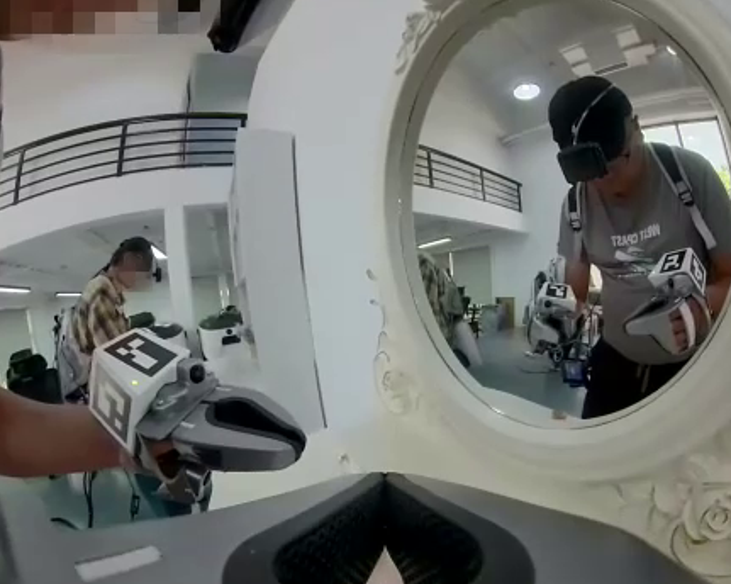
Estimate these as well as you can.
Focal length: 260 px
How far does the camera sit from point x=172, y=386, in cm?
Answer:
Approximately 19.1 cm
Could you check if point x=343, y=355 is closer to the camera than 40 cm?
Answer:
No
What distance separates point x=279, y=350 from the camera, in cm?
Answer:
Approximately 115.7 cm
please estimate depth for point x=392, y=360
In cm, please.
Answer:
Approximately 52.3 cm
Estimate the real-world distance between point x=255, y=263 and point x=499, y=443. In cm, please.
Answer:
Approximately 113.6 cm
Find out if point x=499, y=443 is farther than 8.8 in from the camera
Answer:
Yes
